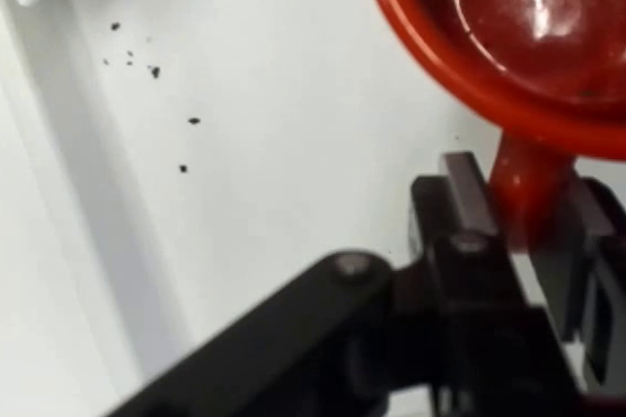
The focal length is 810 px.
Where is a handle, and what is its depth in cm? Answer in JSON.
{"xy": [532, 172], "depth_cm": 15.3}
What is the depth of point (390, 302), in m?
0.116
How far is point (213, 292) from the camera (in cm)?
30.3
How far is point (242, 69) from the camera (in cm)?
28.9
